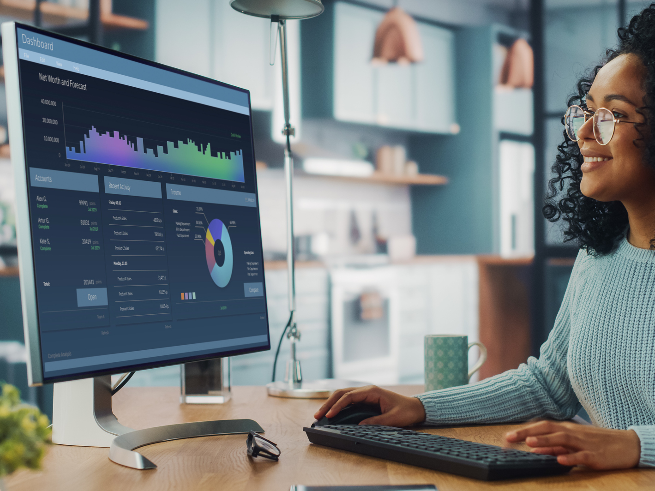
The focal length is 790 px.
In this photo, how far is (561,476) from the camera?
2.85 ft

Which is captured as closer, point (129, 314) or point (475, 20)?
point (129, 314)

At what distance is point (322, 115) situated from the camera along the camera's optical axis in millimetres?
5706

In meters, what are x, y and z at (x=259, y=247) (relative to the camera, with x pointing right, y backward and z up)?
(-0.11, -1.26, 0.00)

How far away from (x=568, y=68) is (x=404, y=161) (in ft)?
9.67

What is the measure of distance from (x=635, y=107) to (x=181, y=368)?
2.81 ft

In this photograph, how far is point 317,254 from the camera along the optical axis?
17.8 ft

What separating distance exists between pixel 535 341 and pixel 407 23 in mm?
2291

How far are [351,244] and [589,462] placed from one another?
17.5ft

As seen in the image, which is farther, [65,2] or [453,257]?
[453,257]

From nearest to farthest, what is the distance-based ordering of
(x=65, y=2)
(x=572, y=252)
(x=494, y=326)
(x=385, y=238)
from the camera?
(x=572, y=252) → (x=65, y=2) → (x=494, y=326) → (x=385, y=238)

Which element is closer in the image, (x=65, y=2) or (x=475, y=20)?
(x=65, y=2)

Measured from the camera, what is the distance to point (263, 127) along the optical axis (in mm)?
5410

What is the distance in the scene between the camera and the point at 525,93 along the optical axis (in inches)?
277

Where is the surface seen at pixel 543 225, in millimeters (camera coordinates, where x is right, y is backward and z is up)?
(959, -3468, 89)

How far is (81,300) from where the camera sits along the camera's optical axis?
0.92 m

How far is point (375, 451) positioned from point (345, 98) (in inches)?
199

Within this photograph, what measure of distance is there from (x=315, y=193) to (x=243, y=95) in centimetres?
465

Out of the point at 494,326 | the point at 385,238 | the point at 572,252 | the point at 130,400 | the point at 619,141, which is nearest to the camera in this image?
the point at 619,141

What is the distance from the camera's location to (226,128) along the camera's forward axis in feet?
3.98

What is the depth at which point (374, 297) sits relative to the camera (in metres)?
5.38

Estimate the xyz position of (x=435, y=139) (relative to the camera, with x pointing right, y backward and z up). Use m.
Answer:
(0.94, -6.87, 0.93)

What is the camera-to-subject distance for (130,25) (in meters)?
4.39
